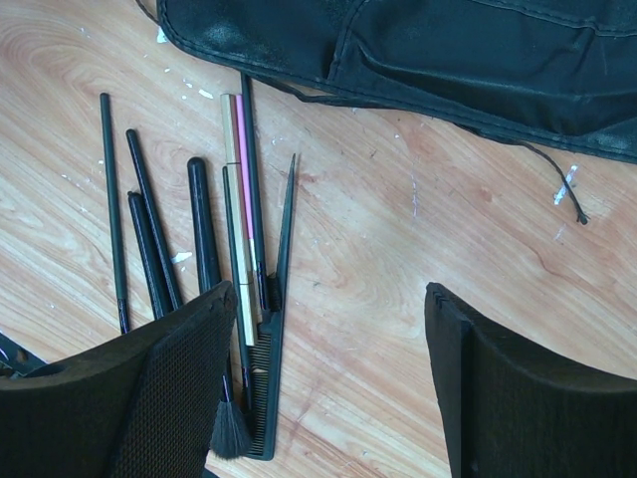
| farthest of the point at (79, 458) and the point at (281, 387) | the point at (281, 387) |
| depth to the point at (435, 208) | 25.5 centimeters |
| the point at (630, 439) camera depth | 4.4 centimeters |
